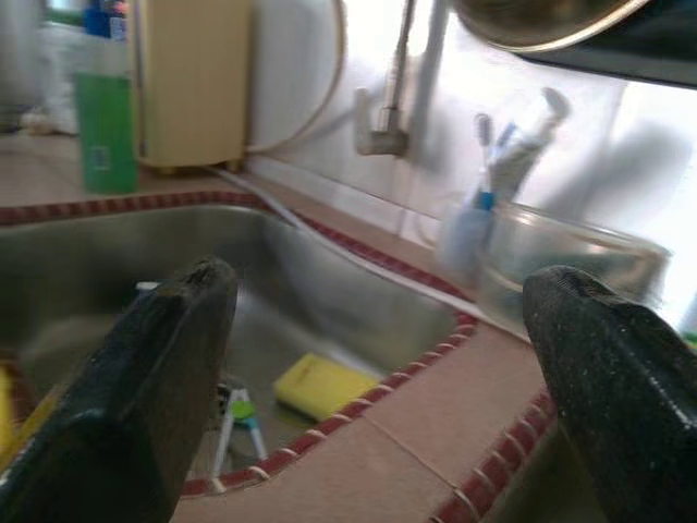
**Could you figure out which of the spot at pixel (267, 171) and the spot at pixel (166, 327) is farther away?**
spot at pixel (267, 171)

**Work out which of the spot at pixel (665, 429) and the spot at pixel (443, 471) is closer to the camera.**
spot at pixel (665, 429)

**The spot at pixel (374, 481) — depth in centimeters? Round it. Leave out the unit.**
21

